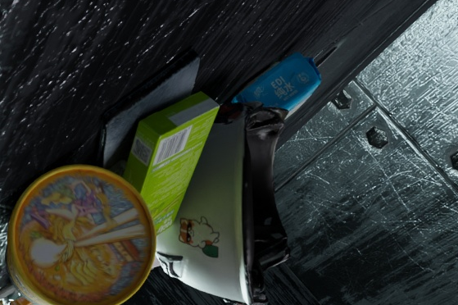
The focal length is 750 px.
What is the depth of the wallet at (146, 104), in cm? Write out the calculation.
Opposite edges: (197, 52), (98, 161)
Actual size ≈ 12.4 cm
Apparent size = √((197 − 98)² + (161 − 52)²) = 147 px
Depth = focal length × actual size / apparent size = 750 × 12.4 / 147 = 63.3 cm
